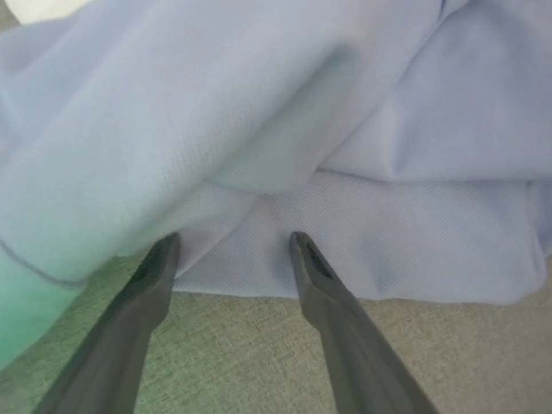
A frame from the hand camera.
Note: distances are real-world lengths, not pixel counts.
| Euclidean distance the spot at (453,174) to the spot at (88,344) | 12.5 centimeters |
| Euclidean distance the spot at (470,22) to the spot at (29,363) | 20.1 centimeters |
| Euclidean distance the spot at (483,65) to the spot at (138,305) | 14.7 centimeters |
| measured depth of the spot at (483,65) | 11.4 centimeters |
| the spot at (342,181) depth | 11.1 centimeters |
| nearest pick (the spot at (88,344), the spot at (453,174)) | The spot at (88,344) |
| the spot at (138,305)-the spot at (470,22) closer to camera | The spot at (138,305) |
